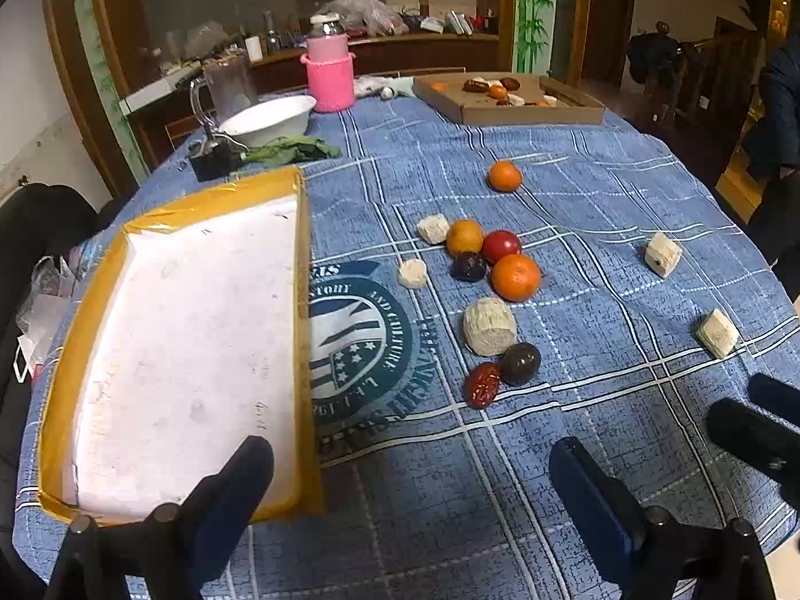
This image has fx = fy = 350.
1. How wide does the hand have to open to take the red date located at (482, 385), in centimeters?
Something like 2 centimeters.
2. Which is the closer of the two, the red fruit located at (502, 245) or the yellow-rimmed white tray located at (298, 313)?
The yellow-rimmed white tray is closer.
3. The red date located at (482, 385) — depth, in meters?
Depth: 0.20 meters.
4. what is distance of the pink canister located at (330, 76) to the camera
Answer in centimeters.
Somewhere near 44 centimeters.
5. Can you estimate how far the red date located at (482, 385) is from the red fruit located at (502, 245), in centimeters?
My estimate is 12 centimeters.
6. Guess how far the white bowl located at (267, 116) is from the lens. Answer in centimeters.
Estimated at 44 centimeters.
